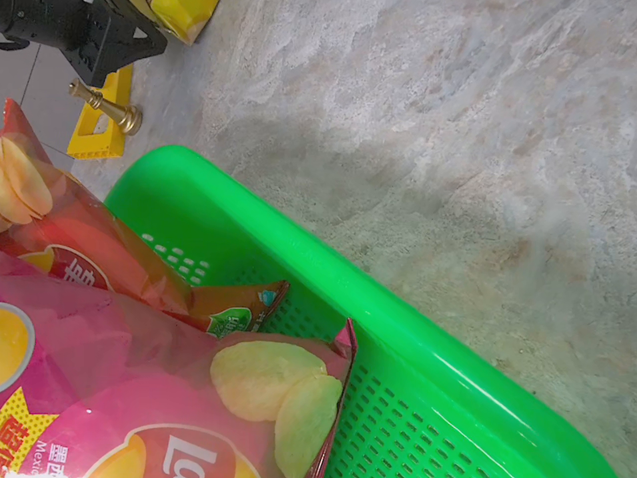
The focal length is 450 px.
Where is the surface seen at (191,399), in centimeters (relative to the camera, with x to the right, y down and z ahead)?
(-6.0, 7.2, 20.9)

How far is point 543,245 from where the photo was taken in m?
0.25

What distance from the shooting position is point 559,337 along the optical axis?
0.23 meters

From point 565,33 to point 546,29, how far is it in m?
0.01

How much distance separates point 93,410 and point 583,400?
0.24 metres

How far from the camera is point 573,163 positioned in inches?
10.03

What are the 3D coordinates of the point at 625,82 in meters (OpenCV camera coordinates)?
(0.172, -0.079, 0.253)

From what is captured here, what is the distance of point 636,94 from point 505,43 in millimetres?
90

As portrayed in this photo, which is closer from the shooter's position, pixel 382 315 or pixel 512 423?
pixel 512 423

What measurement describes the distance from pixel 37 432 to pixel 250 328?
0.466 feet

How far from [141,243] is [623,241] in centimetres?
28.1

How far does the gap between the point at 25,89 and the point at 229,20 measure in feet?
1.08

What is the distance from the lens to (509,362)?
0.24 m

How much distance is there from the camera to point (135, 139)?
562 millimetres

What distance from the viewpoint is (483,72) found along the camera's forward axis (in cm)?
31.0

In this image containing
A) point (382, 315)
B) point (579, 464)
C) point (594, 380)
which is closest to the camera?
point (579, 464)

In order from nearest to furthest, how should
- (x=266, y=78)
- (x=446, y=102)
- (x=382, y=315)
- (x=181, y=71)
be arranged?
(x=382, y=315) < (x=446, y=102) < (x=266, y=78) < (x=181, y=71)

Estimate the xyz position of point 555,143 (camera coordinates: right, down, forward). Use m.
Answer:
(0.140, -0.050, 0.265)

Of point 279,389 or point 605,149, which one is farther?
point 605,149

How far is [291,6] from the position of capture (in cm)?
45.8

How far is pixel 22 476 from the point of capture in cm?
19.1

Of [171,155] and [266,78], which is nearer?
[171,155]

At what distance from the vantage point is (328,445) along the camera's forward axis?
0.24 m
